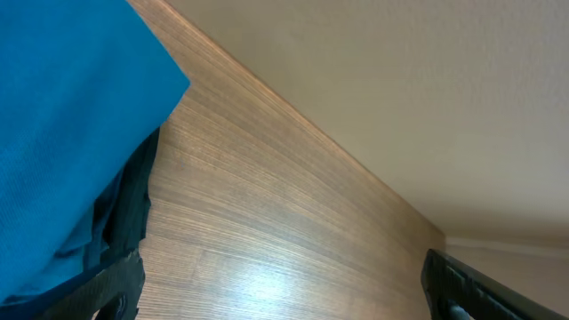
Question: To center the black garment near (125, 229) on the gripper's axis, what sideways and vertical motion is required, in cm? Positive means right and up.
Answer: [-14.6, -10.1]

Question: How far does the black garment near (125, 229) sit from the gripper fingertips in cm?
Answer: 22.5

